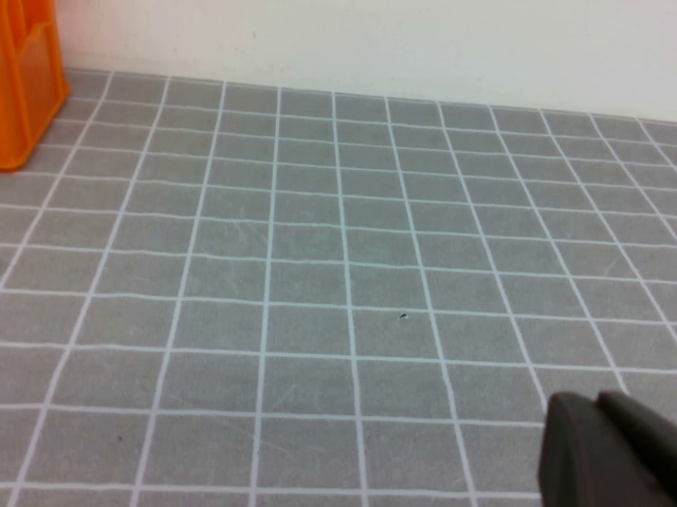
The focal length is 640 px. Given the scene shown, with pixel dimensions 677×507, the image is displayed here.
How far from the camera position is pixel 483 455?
0.302 meters

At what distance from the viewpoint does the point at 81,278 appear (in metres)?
0.358

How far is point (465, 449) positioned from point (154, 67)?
417 mm

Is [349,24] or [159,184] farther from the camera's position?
[349,24]

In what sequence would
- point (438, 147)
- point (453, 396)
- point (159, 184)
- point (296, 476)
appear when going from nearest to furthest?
point (296, 476)
point (453, 396)
point (159, 184)
point (438, 147)

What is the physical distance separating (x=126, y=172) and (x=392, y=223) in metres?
0.185

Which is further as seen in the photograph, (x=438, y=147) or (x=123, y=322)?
(x=438, y=147)

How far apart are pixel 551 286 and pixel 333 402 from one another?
169 millimetres

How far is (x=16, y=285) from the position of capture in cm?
34.9

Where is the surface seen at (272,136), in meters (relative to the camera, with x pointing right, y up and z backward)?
(-0.050, 0.101, -0.498)

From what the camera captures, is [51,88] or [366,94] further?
[366,94]

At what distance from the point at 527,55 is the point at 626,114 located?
117 millimetres

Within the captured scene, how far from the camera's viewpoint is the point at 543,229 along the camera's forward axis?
446 millimetres

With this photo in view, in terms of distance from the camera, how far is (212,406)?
0.304m

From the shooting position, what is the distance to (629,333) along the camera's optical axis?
1.240 feet

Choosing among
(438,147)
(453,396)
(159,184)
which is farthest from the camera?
(438,147)

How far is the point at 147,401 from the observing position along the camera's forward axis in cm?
30.2

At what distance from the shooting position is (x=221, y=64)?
0.552 metres

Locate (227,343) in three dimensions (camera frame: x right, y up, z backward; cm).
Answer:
(-5.7, -4.0, -33.5)

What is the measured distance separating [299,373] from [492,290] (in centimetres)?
13.7

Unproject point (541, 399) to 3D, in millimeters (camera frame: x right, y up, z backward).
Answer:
(105, -68, -332)

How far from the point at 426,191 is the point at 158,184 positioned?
188 millimetres

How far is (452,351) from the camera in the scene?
350 millimetres
